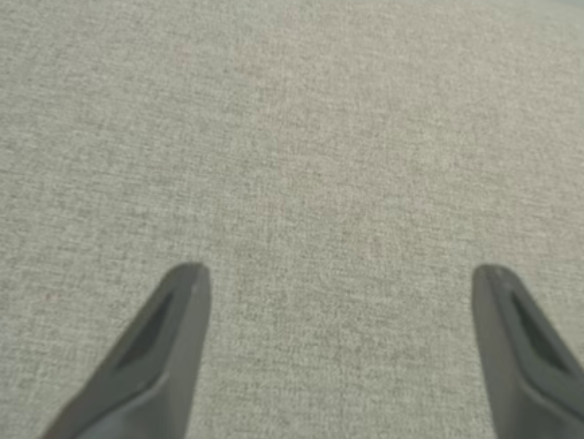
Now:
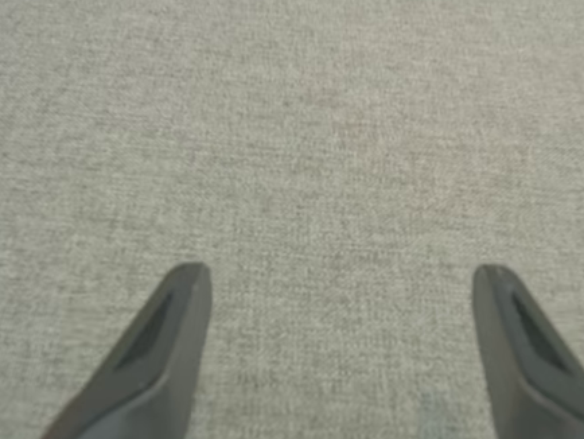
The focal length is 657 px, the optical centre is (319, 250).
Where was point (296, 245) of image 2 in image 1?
[220, 153]
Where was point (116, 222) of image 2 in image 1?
[102, 127]
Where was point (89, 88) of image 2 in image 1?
[88, 47]
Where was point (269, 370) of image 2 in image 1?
[194, 216]
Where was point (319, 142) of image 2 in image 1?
[245, 96]
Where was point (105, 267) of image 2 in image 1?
[94, 151]
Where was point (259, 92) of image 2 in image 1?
[207, 62]
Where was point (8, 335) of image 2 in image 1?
[29, 180]
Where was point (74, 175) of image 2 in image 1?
[76, 97]
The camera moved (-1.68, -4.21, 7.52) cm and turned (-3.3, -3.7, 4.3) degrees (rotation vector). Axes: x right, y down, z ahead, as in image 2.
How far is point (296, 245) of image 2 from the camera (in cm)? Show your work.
Match in image 1: (220, 153)
Lens distortion: small
Without the rotation = (220, 153) rotated by (3.3, 3.7, -4.3) degrees = (254, 121)
Parallax in y = 121 - 245 = -124 px
Pixels from centre = 121 - 250 = -129 px
Depth = (focal length · move down - pixels from centre · move ahead) / parallax = (657 · (-4.21) - (-129) · 7.52) / (-124) = (-2765.97 - (-970.08)) / (-124) = -1795.89 / (-124) = 14.5 cm
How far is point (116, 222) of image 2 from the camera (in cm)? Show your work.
Match in image 1: (102, 127)
Lens distortion: small
Without the rotation = (102, 127) rotated by (3.3, 3.7, -4.3) degrees = (136, 105)
Parallax in y = 105 - 222 = -117 px
Pixels from centre = 105 - 250 = -145 px
Depth = (focal length · move down - pixels from centre · move ahead) / parallax = (657 · (-4.21) - (-145) · 7.52) / (-117) = (-2765.97 - (-1090.4)) / (-117) = -1675.57 / (-117) = 14.3 cm
